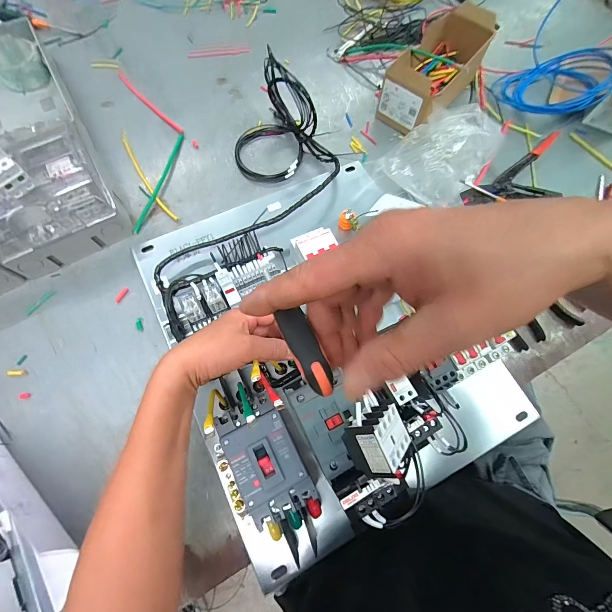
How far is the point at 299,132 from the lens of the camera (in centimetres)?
59.9

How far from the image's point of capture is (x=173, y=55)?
0.677m

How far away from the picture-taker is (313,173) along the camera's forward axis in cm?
58.8

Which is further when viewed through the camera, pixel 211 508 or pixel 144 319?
pixel 144 319

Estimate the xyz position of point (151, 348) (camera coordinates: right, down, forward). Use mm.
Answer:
(-228, 62, 475)

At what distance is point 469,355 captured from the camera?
40.5 cm

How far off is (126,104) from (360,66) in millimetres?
485

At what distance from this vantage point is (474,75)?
0.656m

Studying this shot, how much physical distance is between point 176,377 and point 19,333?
337 millimetres

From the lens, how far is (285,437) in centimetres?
36.9

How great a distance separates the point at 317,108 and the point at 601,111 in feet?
1.785

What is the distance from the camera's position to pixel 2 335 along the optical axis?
18.62 inches

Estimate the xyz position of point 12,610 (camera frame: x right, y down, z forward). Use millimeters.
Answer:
(-315, 327, 345)

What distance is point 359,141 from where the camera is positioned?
2.035 ft

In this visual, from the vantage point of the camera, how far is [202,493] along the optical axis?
1.370ft

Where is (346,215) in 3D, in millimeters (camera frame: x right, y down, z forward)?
(65, -146, 517)

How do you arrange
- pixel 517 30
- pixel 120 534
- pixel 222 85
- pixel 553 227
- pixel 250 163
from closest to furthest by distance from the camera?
pixel 553 227, pixel 120 534, pixel 250 163, pixel 222 85, pixel 517 30

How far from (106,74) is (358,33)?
0.534 metres

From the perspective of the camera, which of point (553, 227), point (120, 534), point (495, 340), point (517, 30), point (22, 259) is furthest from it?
point (517, 30)

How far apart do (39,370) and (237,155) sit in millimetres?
467

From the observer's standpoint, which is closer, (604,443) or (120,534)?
(120,534)

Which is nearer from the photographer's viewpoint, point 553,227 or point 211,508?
point 553,227

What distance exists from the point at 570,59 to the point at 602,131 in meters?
0.163
